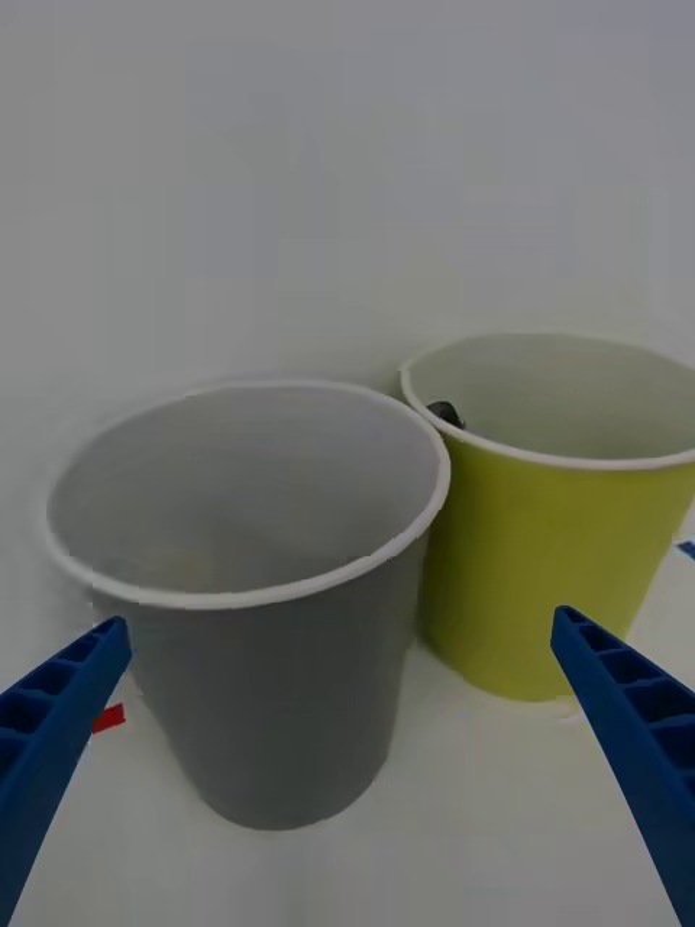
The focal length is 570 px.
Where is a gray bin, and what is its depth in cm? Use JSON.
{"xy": [257, 603], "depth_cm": 21.7}
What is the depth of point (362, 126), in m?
0.36
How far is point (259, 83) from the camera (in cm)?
33.1
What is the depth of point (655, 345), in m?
0.54
